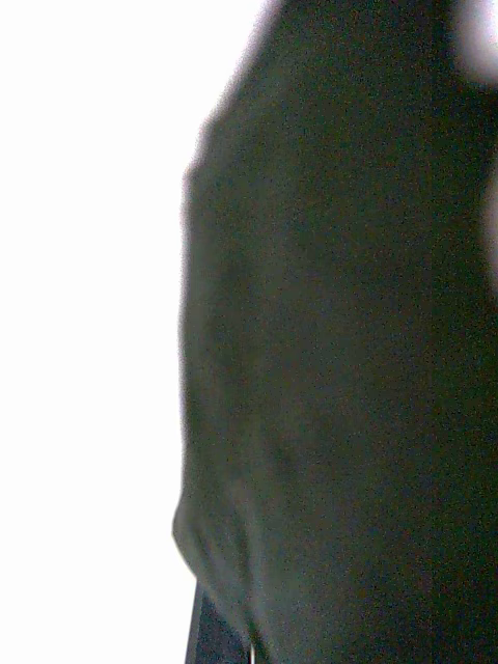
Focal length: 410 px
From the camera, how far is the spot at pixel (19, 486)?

Approximately 0.185 metres.

